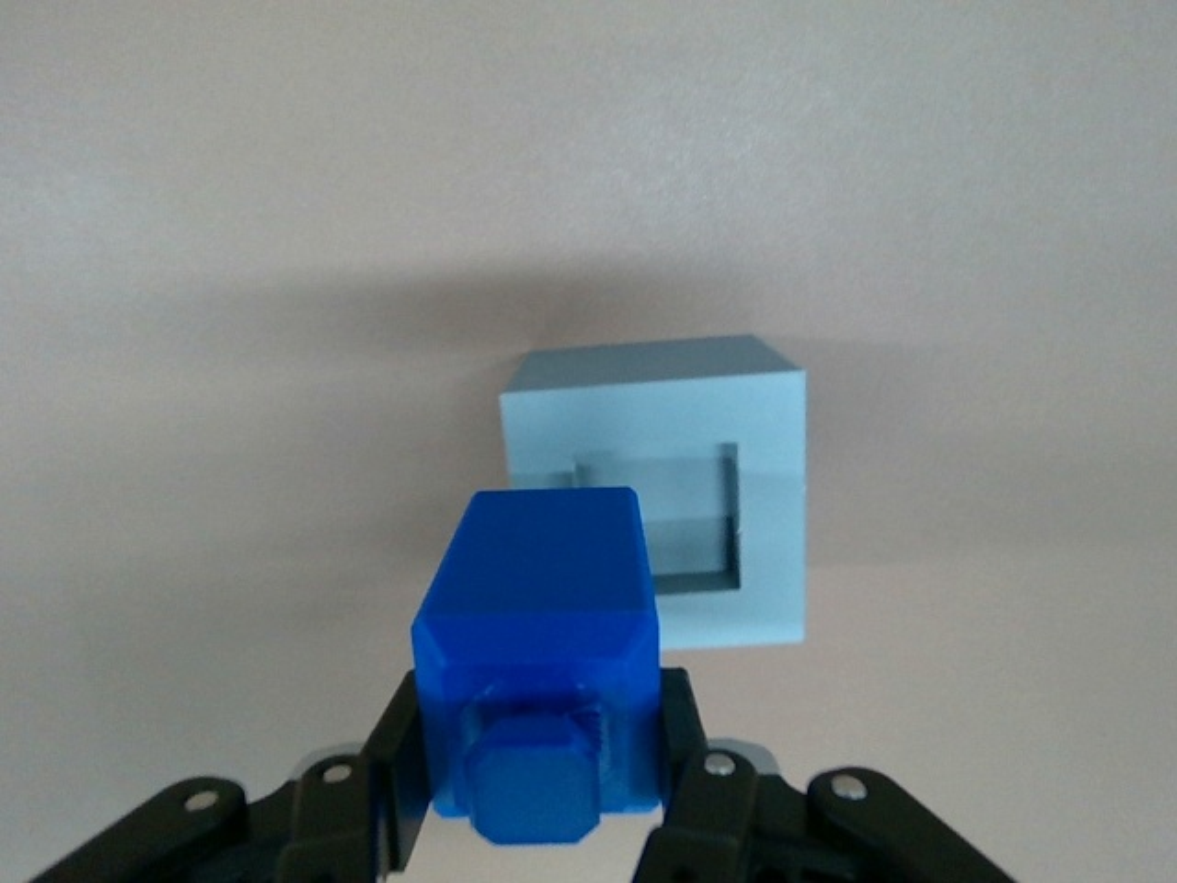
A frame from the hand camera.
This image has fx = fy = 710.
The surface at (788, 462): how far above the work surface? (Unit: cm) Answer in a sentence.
Its height is 8.0 cm.
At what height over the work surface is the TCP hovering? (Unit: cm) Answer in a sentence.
I'd estimate 15.0 cm.
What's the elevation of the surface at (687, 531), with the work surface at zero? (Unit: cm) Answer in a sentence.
It's 7.1 cm up.
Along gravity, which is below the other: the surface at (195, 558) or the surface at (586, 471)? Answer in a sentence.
It's the surface at (195, 558).
